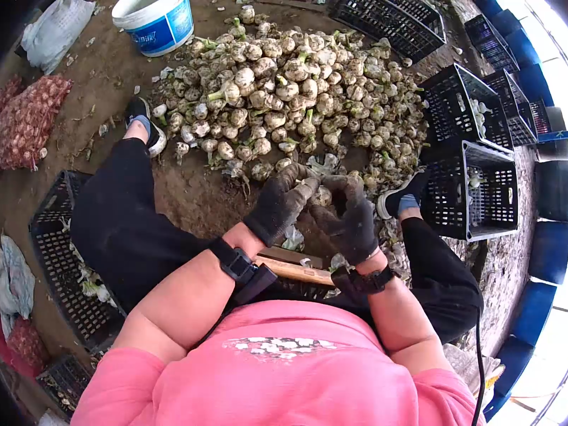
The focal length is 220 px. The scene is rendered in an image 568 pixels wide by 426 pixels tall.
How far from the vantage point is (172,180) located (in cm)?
57.0

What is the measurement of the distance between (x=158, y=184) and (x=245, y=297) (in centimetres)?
46.0

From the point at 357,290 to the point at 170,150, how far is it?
1.949 ft

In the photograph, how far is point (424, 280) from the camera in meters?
0.40

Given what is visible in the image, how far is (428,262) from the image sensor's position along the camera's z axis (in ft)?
1.36

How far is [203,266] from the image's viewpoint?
26.2 cm

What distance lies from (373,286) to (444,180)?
20.28 inches

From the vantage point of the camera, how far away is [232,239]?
27.8cm

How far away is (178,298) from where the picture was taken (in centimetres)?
24.2

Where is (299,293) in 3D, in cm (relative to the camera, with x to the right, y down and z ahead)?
(3.3, 17.8, 45.8)

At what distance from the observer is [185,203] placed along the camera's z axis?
57.8 cm

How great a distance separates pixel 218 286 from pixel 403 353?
0.980 feet

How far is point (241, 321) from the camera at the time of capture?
271 millimetres

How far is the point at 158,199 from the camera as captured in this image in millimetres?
571

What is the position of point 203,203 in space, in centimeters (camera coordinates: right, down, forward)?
(-22.7, -2.7, 58.9)

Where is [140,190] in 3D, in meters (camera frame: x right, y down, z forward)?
(-0.283, -0.046, 0.362)

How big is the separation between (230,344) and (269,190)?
7.81 inches
